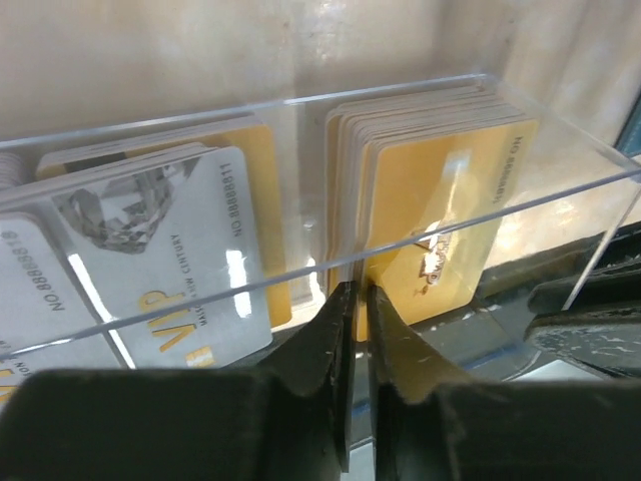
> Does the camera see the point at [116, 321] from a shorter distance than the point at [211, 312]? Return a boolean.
true
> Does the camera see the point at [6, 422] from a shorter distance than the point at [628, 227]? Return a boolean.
true
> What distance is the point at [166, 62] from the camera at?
about 105 mm
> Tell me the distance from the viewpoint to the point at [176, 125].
about 115 mm
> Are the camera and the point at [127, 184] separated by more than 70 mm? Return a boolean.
true
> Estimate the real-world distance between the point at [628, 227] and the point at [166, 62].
about 294 mm
